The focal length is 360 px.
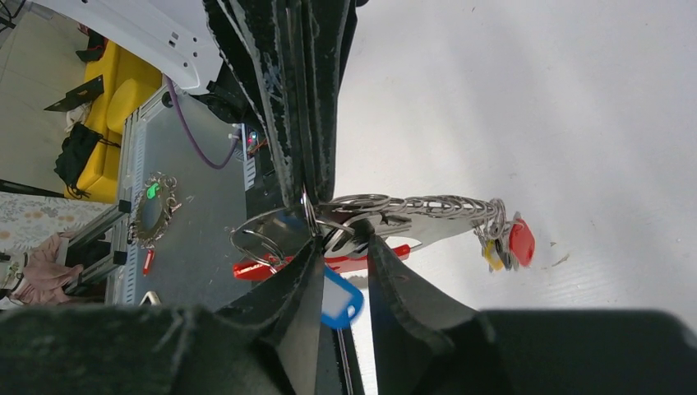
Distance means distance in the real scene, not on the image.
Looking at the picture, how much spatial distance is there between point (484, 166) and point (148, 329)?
0.390m

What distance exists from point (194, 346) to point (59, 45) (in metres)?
3.577

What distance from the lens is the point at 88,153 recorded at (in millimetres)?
2210

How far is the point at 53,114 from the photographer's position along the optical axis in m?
2.426

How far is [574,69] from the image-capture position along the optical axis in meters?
0.357

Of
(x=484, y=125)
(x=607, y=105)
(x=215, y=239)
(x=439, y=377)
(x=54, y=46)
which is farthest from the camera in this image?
(x=54, y=46)

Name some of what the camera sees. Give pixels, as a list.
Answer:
- red-headed key (520,240)
- keyring (428,220)
- blue-headed key (339,304)

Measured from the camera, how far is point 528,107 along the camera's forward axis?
37.3 cm

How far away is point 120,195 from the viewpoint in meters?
0.863

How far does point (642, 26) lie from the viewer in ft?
1.096

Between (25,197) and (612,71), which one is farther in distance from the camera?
(25,197)

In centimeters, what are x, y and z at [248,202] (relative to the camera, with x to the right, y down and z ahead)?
(-16.5, 0.2, 58.4)

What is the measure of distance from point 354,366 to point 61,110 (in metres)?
2.969

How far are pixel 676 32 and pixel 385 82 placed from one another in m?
0.302

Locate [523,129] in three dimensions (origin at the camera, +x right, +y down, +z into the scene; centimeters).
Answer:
(18.3, -7.4, 36.9)

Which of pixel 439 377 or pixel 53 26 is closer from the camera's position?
pixel 439 377

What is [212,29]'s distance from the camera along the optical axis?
12.5 cm

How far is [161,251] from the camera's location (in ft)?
2.274
